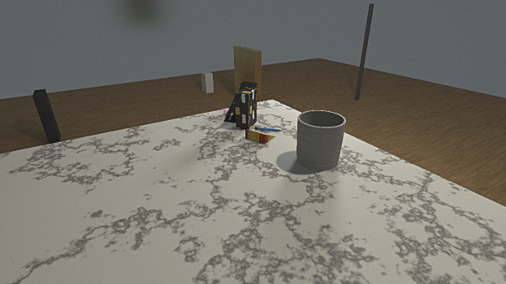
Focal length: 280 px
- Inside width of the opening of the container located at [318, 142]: 10 cm
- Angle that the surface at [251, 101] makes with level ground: 90 deg
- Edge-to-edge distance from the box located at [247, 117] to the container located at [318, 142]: 20 cm
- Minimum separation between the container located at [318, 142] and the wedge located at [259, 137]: 10 cm
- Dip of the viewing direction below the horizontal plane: 26 deg
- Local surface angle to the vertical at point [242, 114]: 0 deg
